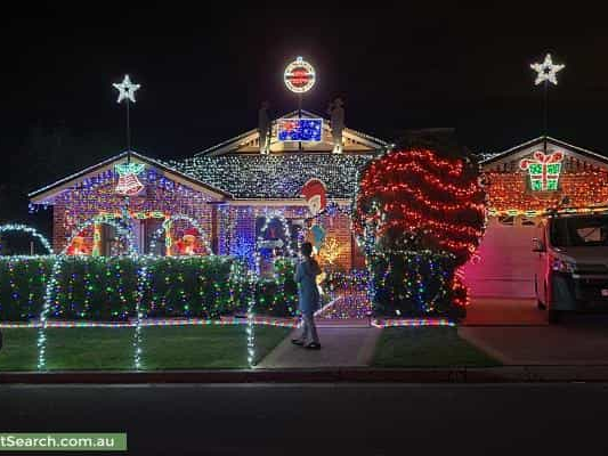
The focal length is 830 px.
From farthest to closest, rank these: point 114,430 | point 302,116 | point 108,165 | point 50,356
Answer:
1. point 302,116
2. point 108,165
3. point 50,356
4. point 114,430

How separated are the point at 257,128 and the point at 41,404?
19435 mm

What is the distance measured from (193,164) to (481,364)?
17190 millimetres

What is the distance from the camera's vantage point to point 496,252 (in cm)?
2125

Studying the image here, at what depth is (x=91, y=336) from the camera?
1440 cm

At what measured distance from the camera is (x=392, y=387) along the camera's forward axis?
1027 centimetres

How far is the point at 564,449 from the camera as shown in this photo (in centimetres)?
692

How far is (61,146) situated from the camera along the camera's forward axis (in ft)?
130

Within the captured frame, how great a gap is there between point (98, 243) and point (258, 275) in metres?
7.93

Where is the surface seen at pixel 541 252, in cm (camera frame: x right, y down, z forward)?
(455, 47, 1594)

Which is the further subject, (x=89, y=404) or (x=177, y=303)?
(x=177, y=303)

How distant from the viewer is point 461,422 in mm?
8023

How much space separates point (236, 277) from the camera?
1745 cm

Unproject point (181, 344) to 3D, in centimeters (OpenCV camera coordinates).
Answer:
(-195, 187, 1319)

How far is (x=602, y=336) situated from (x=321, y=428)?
292 inches

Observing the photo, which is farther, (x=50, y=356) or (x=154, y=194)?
(x=154, y=194)

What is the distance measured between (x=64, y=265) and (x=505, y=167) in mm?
11125

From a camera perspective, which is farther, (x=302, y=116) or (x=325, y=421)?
(x=302, y=116)

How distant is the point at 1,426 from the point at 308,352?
5.31 meters

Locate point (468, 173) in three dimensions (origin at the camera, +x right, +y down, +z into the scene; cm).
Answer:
(340, -112, 1716)

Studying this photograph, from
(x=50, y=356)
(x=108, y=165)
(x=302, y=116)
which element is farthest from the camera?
(x=302, y=116)

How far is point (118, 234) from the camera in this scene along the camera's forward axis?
24.8 metres

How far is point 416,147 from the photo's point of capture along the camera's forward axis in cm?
1727
